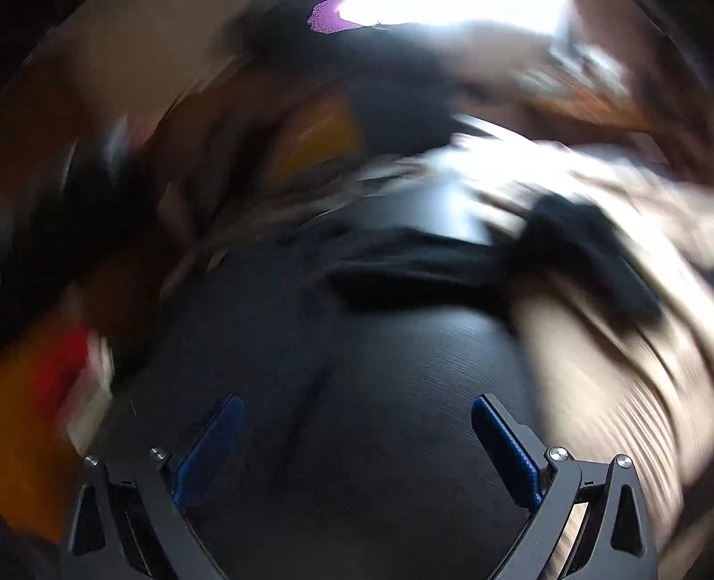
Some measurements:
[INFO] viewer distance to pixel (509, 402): 5.5 inches
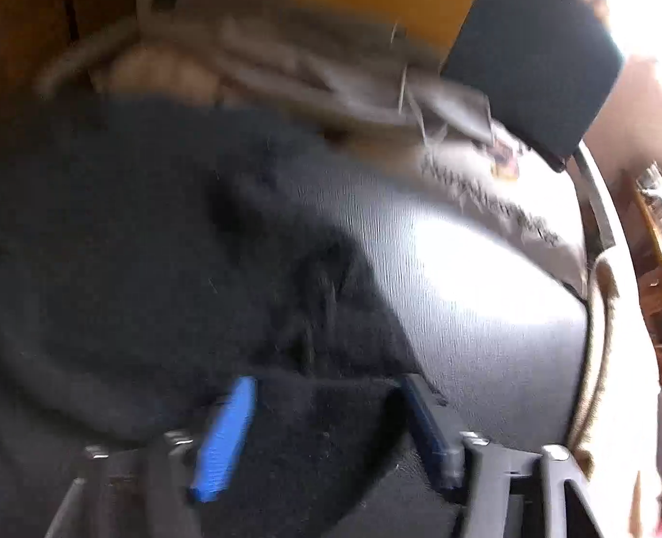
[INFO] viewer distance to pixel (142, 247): 6.4 inches
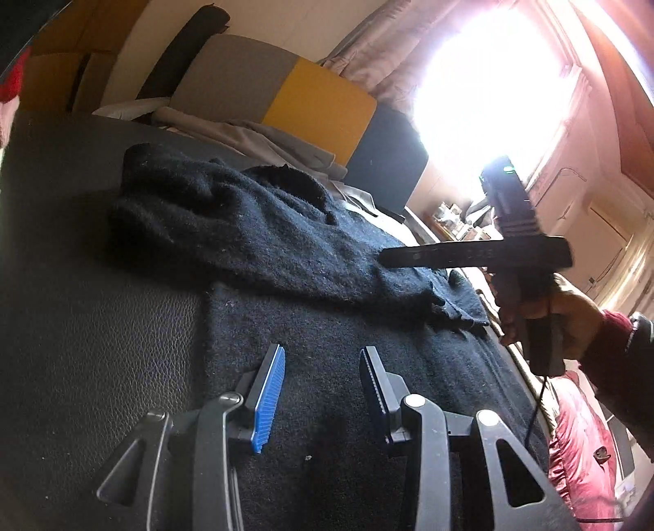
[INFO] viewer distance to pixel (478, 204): 55.2 inches
